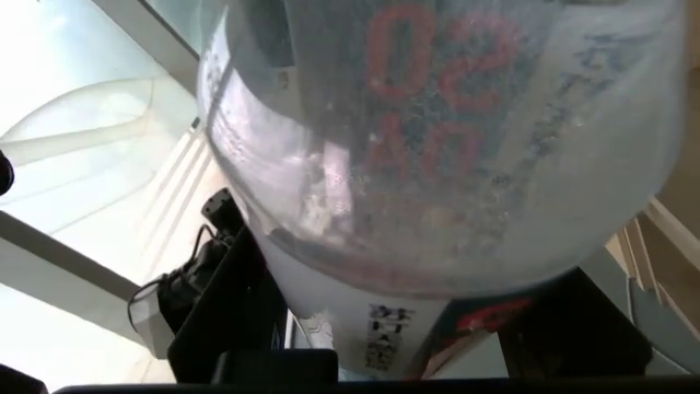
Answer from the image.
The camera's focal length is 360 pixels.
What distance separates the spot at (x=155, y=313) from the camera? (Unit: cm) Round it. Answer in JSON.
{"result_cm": 59}
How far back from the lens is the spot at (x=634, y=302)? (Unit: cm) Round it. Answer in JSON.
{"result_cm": 94}
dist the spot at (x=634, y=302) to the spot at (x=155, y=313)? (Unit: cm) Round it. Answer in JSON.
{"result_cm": 114}
